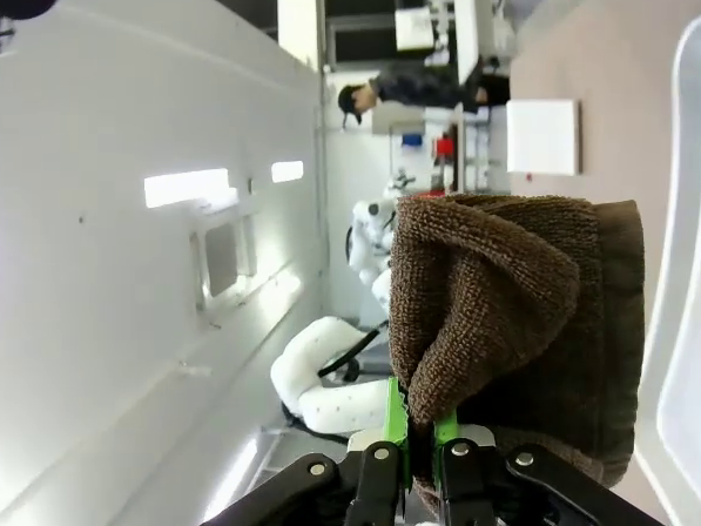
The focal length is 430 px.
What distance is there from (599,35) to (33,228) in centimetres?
194.7

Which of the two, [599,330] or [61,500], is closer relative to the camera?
[599,330]

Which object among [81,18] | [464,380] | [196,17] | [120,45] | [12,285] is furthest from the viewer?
[196,17]

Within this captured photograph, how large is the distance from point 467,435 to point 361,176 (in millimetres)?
5628

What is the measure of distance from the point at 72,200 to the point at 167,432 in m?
1.518

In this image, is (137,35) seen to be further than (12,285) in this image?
Yes

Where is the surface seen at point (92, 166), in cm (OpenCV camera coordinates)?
(-126.7, -49.0, 181.4)

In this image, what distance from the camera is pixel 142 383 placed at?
85.78 inches

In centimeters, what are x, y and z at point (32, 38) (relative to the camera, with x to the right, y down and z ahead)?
(-136.2, -99.7, 129.7)

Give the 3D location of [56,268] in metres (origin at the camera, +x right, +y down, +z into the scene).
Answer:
(-1.301, 0.013, 1.595)

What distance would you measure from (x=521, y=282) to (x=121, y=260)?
7.633ft

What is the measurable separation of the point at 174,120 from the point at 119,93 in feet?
1.828

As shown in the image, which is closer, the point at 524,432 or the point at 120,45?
the point at 524,432

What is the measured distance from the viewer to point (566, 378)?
123 millimetres

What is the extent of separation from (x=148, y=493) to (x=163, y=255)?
57.14 inches

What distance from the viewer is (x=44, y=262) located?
59.87 inches

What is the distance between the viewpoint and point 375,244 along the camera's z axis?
221.5 cm

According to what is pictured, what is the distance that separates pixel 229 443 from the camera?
10.040 ft

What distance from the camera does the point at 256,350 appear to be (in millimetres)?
3663

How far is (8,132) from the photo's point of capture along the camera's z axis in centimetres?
127.3

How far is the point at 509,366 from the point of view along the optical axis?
11.2cm

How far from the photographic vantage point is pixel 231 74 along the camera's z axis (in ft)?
10.753

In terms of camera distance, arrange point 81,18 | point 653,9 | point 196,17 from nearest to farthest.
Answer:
1. point 653,9
2. point 81,18
3. point 196,17
